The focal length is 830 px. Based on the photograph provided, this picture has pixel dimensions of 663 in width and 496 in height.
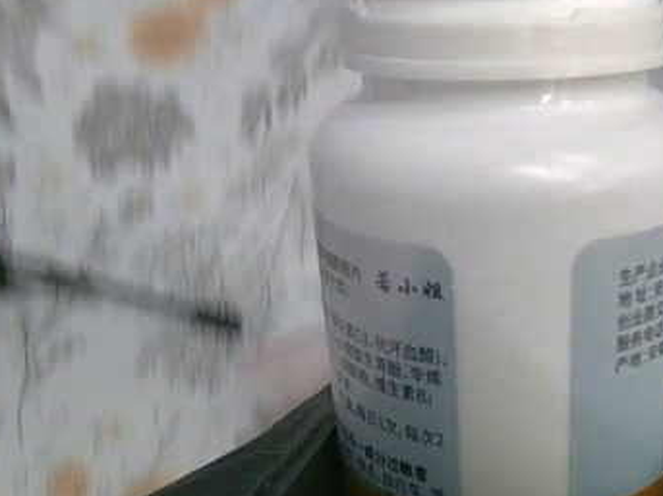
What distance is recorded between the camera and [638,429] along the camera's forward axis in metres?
0.093

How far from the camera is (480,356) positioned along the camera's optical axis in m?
0.088

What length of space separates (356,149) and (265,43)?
0.390 m

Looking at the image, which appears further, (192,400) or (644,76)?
(192,400)

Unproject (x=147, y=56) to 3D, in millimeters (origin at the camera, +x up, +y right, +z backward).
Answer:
(100, -92, -478)

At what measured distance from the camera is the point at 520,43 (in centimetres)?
8.2

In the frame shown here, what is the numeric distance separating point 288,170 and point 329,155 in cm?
33.9

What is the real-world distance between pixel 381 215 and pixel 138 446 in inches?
12.83

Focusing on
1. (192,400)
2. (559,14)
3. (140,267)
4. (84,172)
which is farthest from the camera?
(84,172)

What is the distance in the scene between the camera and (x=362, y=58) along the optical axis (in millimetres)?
92

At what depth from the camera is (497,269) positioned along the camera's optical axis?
0.279ft

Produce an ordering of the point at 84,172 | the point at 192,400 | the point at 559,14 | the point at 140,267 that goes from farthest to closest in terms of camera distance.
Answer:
the point at 84,172, the point at 140,267, the point at 192,400, the point at 559,14

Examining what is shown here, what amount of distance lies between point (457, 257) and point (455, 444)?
0.023 metres

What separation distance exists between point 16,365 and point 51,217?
0.248 ft

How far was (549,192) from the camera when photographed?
0.271 feet

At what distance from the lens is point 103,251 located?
43.3cm

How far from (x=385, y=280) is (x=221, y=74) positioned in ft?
1.279

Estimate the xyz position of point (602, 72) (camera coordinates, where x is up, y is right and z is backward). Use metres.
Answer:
(0.019, 0.028, -0.084)

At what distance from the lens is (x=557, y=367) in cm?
8.8

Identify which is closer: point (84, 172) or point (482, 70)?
point (482, 70)

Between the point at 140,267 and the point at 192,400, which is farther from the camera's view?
the point at 140,267

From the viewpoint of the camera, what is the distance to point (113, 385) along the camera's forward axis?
15.90 inches

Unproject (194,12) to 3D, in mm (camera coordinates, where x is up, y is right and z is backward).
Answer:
(127, -70, -485)
